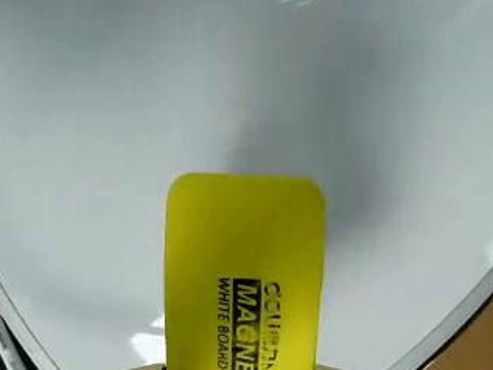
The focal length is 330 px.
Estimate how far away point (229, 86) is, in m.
0.194
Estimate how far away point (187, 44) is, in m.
0.193
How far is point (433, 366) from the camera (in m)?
0.210
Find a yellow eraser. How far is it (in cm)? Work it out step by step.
Pixel: (241, 235)
Endpoints: (165, 328), (318, 328)
Apparent span = 318 - 165 = 153 px
Real span: about 4.4 cm
Distance = focal length * real span / apparent span = 330 * 4.4 / 153 = 9.5 cm
